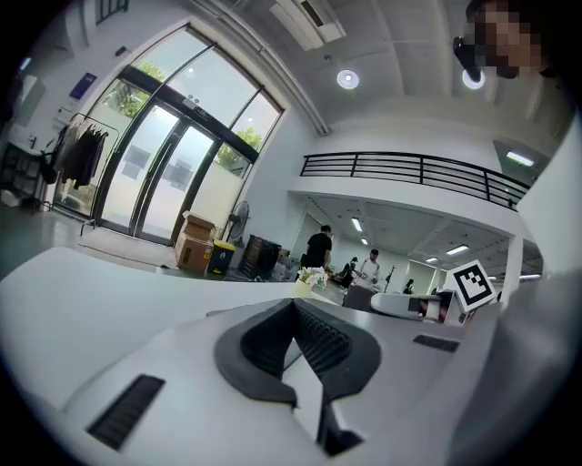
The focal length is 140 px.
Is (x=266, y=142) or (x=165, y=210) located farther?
(x=266, y=142)

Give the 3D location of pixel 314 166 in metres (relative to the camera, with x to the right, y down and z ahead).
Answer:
(0.659, -1.898, 3.654)

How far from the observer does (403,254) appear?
5089 mm

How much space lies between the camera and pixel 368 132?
2.942m

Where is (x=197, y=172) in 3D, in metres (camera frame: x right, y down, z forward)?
(-1.790, -1.164, 2.231)

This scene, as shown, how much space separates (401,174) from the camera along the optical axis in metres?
2.273

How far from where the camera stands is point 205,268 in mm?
2018

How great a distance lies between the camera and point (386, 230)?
4022mm

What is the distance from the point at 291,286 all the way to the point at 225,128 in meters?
3.211

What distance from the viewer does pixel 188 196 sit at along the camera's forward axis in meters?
2.217

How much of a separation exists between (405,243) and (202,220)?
6115 mm

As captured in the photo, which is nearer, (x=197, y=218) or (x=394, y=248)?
(x=197, y=218)

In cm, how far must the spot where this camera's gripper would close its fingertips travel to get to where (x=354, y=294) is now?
164.1

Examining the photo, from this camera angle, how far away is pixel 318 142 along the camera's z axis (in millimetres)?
3877

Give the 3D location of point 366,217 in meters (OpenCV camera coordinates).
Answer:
(2.287, -0.478, 3.828)

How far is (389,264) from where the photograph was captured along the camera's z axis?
5.348 m

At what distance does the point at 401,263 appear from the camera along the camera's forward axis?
5.062 m

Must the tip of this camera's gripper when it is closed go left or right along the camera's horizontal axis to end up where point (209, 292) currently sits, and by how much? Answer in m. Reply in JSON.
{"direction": "left", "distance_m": 0.283}

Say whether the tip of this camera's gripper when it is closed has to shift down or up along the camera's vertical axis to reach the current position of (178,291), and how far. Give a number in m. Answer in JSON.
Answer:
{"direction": "down", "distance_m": 0.121}

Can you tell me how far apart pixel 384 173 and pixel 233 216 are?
128.56 inches

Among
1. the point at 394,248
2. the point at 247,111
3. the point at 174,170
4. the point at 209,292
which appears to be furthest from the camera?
the point at 394,248

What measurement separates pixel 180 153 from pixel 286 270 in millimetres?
3550

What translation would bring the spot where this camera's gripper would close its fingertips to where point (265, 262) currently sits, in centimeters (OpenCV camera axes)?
(-55.0, 56.9, 271.0)

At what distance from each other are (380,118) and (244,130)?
3.655m

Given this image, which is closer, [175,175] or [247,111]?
[175,175]

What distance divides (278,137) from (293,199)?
174.1 cm

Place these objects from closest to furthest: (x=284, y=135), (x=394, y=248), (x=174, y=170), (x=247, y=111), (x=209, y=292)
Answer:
(x=209, y=292) < (x=174, y=170) < (x=247, y=111) < (x=284, y=135) < (x=394, y=248)
